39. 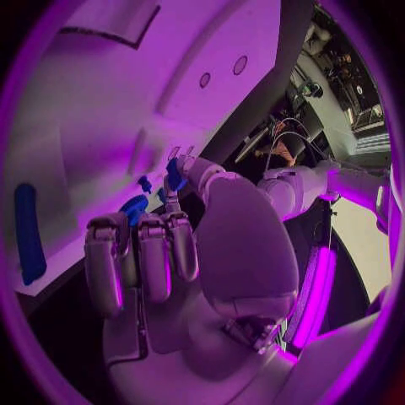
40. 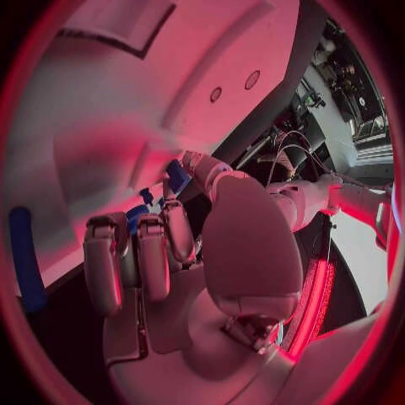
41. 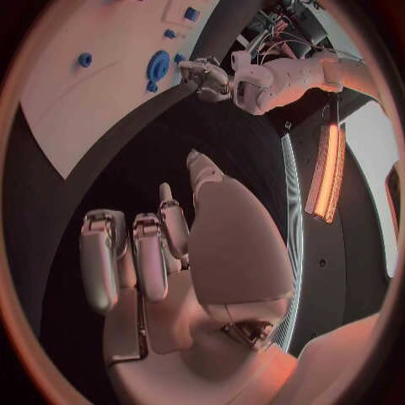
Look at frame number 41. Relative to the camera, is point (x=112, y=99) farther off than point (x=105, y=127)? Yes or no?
no
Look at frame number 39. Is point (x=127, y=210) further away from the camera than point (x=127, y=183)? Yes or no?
yes
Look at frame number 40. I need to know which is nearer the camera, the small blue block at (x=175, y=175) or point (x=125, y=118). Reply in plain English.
Point (x=125, y=118) is in front.
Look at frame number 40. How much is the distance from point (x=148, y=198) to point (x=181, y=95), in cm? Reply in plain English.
I'd say 10.7 cm.
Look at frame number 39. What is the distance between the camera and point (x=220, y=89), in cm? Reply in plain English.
About 10.1 cm.
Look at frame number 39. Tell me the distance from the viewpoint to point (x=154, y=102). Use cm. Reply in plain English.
Around 7.1 cm.
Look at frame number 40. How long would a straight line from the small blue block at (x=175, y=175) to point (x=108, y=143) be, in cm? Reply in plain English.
~7.3 cm
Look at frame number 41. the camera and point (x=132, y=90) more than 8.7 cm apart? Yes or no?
yes
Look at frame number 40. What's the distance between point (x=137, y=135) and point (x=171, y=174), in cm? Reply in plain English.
Best guess: 5.7 cm.
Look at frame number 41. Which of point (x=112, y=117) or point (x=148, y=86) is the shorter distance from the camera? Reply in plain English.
Point (x=112, y=117) is closer.
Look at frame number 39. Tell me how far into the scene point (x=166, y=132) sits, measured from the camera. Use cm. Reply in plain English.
The camera is 10.4 cm from point (x=166, y=132).
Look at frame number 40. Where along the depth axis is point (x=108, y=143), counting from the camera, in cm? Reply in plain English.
Point (x=108, y=143) sits about 5.3 cm away.
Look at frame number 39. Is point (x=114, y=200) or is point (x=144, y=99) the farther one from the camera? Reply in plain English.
That would be point (x=114, y=200).
